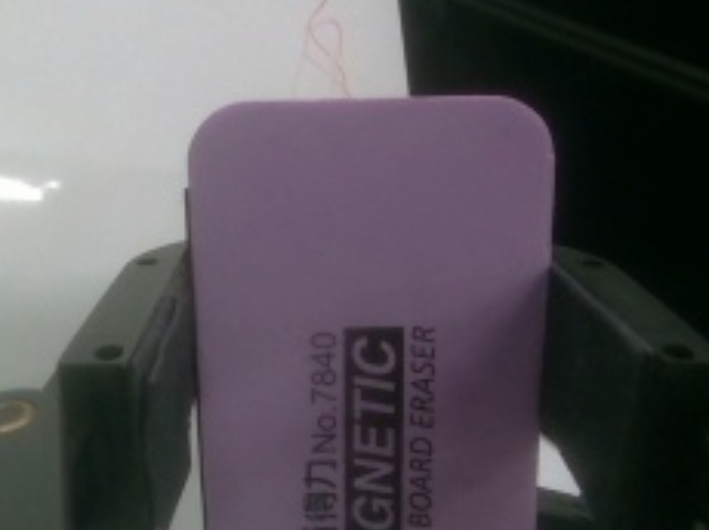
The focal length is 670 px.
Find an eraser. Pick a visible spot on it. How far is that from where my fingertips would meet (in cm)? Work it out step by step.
Where the fingertips would meet: at (356, 297), depth ≈ 11.4 cm
Eraser: at (374, 201), depth ≈ 8.6 cm
Forward = object depth - fingertip depth = 8.6 - 11.4 = -2.8 cm
Right of the fingertips ≈ 0.0 cm
Down from the fingertips ≈ -1.4 cm
Total distance = √(forward² + right² + down²) = √((-2.8)² + 0.0² + (-1.4)²) = 3.1 cm
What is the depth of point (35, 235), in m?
0.162
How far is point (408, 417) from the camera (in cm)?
8.7
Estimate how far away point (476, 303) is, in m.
0.086
